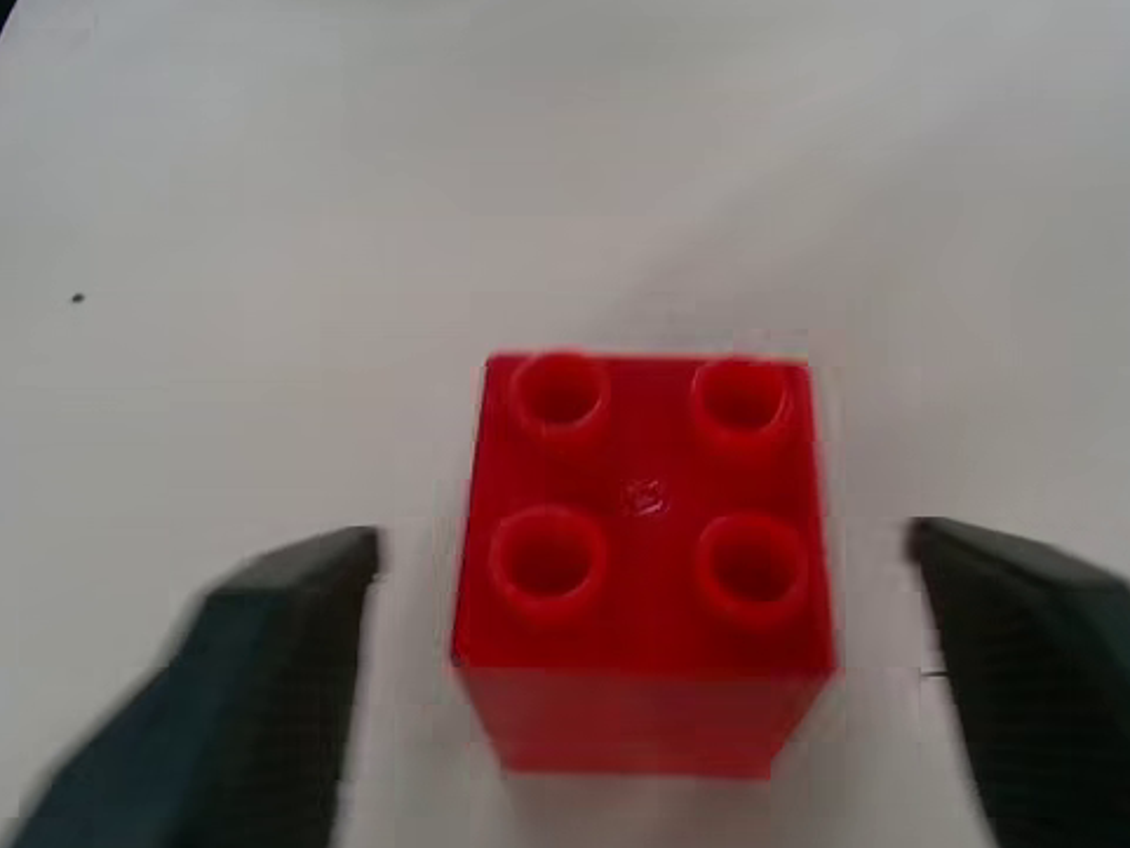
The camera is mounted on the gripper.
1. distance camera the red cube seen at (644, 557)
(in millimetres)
93 millimetres from the camera.
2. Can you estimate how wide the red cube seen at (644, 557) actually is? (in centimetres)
Something like 3.6 centimetres.
